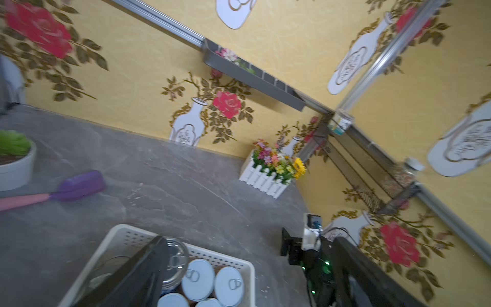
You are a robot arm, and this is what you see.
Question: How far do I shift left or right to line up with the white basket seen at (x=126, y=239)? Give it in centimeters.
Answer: Left: 26.5 centimeters.

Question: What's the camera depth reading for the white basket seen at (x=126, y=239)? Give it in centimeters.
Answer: 37.8 centimeters.

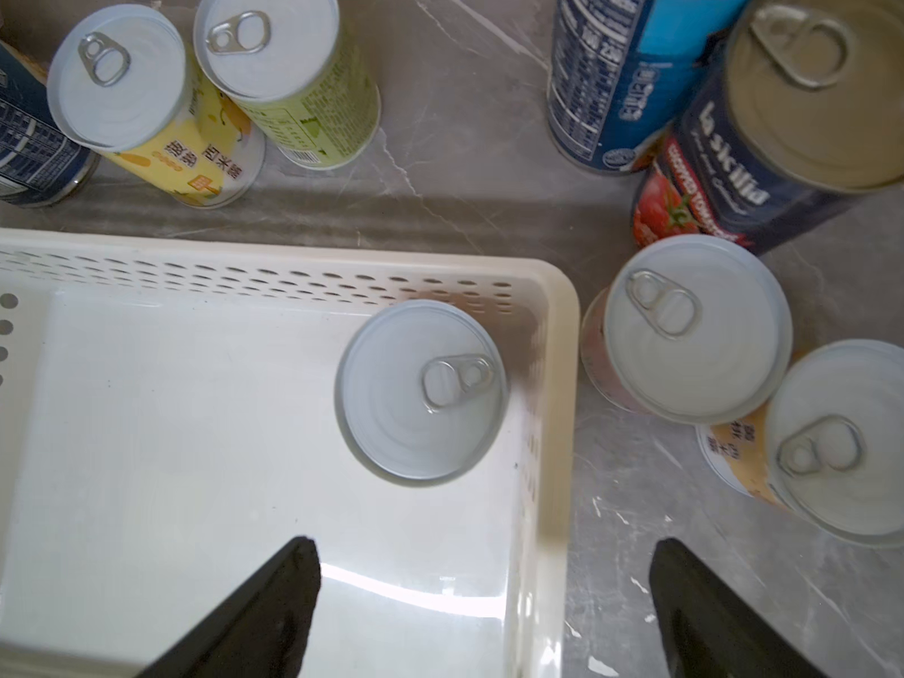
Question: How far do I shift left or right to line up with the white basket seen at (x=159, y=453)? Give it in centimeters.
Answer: Left: 19.8 centimeters.

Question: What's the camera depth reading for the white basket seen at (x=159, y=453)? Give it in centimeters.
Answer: 23.4 centimeters.

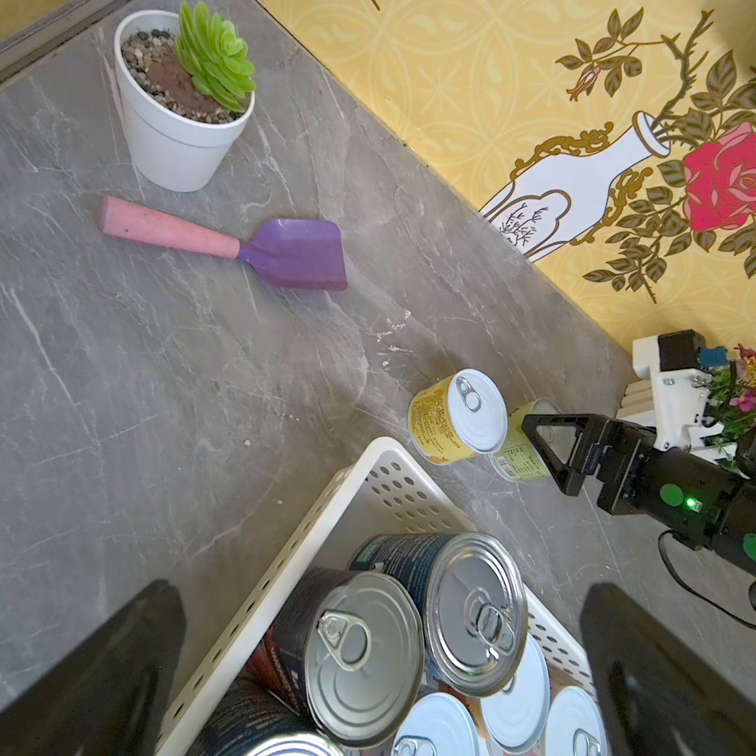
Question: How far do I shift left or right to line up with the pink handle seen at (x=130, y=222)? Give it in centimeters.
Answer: Left: 17.7 centimeters.

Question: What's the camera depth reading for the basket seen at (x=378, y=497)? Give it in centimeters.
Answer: 35.6 centimeters.

